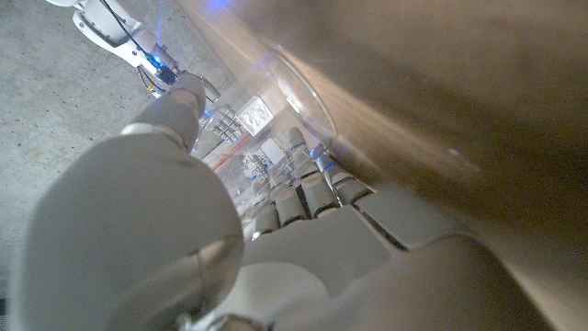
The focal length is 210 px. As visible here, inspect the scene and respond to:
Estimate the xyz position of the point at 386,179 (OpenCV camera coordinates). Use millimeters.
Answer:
(53, 5, 112)

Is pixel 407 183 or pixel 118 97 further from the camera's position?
pixel 118 97

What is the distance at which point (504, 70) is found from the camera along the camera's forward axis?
1.27 inches

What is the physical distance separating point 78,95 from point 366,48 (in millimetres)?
1079

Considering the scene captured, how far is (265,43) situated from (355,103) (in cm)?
7.4

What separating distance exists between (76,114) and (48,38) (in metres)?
0.240

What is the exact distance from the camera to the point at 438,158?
6.1cm

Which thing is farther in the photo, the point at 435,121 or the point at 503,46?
the point at 435,121

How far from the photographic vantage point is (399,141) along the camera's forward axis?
0.073 meters

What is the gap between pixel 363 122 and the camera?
0.088 m

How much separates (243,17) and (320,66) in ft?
0.249

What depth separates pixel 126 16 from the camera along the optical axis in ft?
1.187

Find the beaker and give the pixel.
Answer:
(241, 138)

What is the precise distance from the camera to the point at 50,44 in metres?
0.648

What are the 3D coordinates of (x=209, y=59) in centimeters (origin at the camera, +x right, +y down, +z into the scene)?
(-34.6, -44.4, 89.5)

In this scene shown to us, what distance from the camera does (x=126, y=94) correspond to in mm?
828

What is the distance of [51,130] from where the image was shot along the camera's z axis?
0.771 metres

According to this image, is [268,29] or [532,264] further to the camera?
[268,29]
